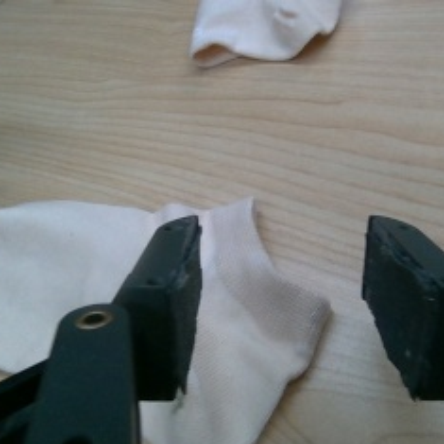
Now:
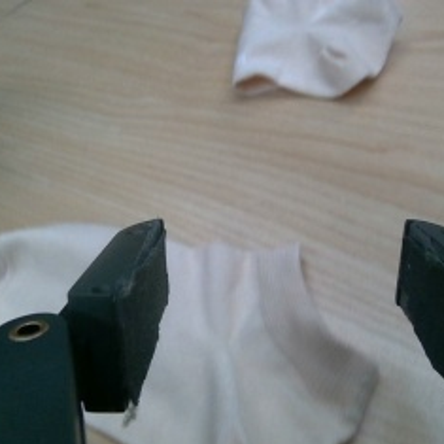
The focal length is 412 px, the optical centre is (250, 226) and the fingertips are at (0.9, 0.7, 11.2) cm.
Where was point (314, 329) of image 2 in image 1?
[267, 275]
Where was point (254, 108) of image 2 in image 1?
[213, 78]
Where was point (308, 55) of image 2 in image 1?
[263, 20]
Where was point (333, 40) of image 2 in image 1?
[285, 3]
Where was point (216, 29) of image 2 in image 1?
[178, 8]
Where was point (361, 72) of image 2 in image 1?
[313, 29]
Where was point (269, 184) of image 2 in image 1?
[227, 146]
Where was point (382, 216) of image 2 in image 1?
[336, 163]
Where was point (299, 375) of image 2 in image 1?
[252, 318]
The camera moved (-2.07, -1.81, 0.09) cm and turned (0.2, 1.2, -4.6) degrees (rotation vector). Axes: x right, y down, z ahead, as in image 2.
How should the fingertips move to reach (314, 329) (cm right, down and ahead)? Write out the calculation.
In image 1: (267, 275)
Lens distortion: small
With the camera's turn undone = (267, 275) rotated by (-0.2, -1.2, 4.6) degrees = (254, 277)
Disparity in x = 254 − 314 = -60 px
Pixels from centre = 254 − 250 = 4 px
Depth = (focal length × move right − pixels from centre × move ahead) ÷ disparity = (412 × (-2.07) − 4 × 0.09) ÷ (-60) = (-852.84 − 0.36) ÷ (-60) = -853.2 ÷ (-60) = 14.2 cm
Right of the camera = (x − centre x) × depth ÷ focal length = (314 − 250) × 14.2 ÷ 412 = 2.2 cm
Down from the camera = (y − centre y) × depth ÷ focal length = (329 − 226) × 14.2 ÷ 412 = 3.5 cm
Offset = (right, down, depth) − fingertips = (2.2, 3.5, 14.2) − (0.9, 0.7, 11.2) = (1.3, 2.8, 3.0) cm
Between the fingers? no
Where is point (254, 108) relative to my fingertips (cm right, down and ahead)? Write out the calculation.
In image 1: (213, 78)
Lens distortion: small
With the camera's turn undone = (213, 78) rotated by (-0.2, -1.2, 4.6) degrees = (216, 77)
Disparity in x = 216 − 254 = -38 px
Pixels from centre = 216 − 250 = -34 px
Depth = (focal length × move right − pixels from centre × move ahead) ÷ disparity = (412 × (-2.07) − (-34) × 0.09) ÷ (-38) = (-852.84 − (-3.06)) ÷ (-38) = -849.78 ÷ (-38) = 22.4 cm
Right of the camera = (x − centre x) × depth ÷ focal length = (254 − 250) × 22.4 ÷ 412 = 0.2 cm
Down from the camera = (y − centre y) × depth ÷ focal length = (108 − 226) × 22.4 ÷ 412 = -6.4 cm
Offset = (right, down, depth) − fingertips = (0.2, -6.4, 22.4) − (0.9, 0.7, 11.2) = (-0.7, -7.1, 11.2) cm
Between the fingers? no
